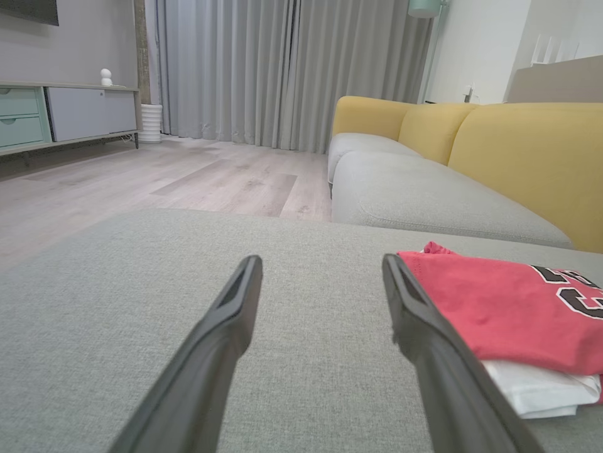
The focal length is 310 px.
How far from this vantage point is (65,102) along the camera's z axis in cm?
198.3

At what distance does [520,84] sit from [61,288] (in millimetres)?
2076

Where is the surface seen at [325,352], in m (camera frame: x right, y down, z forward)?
(0.019, 0.098, 0.235)

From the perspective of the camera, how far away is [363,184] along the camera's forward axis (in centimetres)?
93.6

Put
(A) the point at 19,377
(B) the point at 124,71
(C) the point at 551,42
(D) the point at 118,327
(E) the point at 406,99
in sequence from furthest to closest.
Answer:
(E) the point at 406,99
(B) the point at 124,71
(C) the point at 551,42
(D) the point at 118,327
(A) the point at 19,377

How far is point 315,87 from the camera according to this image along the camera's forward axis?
140.80 inches

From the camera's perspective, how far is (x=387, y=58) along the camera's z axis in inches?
133.64

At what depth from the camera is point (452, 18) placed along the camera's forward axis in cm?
269.4

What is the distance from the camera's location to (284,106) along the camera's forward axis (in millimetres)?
3680

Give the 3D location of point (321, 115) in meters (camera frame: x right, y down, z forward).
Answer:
(0.245, -1.309, 3.665)

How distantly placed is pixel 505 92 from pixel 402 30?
2.08m

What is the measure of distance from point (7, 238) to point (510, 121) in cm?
192.3

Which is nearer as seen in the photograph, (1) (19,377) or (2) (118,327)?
(1) (19,377)

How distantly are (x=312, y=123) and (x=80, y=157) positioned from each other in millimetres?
2349

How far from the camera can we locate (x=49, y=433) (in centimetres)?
17.2

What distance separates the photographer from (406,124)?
2.58 m

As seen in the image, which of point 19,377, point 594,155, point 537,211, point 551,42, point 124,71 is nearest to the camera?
point 19,377

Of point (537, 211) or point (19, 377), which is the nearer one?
point (19, 377)

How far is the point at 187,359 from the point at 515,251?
1.728 ft

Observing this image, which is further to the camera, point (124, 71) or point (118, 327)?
point (124, 71)

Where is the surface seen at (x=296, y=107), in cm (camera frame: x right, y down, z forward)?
(-5.8, -140.0, 366.9)

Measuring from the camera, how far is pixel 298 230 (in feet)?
1.49

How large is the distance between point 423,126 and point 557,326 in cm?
216.1
